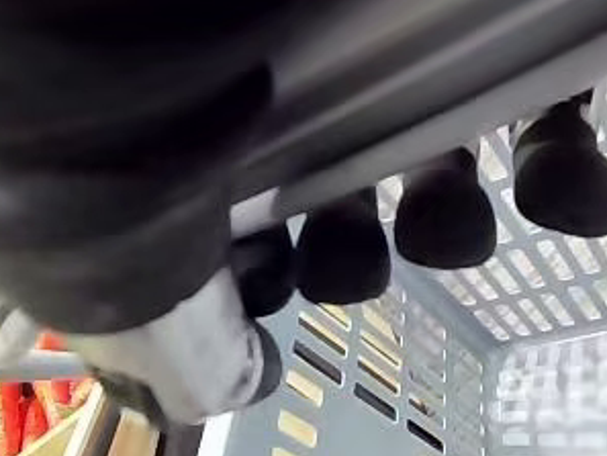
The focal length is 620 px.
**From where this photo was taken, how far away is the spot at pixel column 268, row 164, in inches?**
3.2 inches.

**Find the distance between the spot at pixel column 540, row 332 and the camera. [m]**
0.354 metres.

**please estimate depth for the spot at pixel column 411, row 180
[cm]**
12.6 centimetres.

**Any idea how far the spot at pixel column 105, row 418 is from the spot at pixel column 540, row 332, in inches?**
10.2 inches.

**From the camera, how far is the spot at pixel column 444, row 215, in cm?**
12.4 centimetres.

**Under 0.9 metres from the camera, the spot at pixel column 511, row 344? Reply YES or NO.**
YES.

